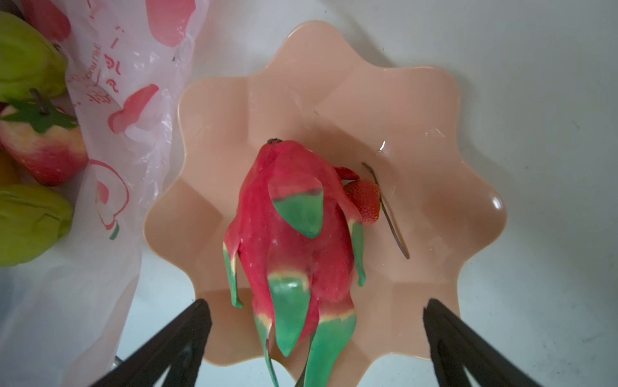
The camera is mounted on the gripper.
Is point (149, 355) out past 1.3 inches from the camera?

yes

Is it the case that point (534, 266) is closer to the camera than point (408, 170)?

no

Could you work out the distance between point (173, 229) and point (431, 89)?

around 8.4 inches

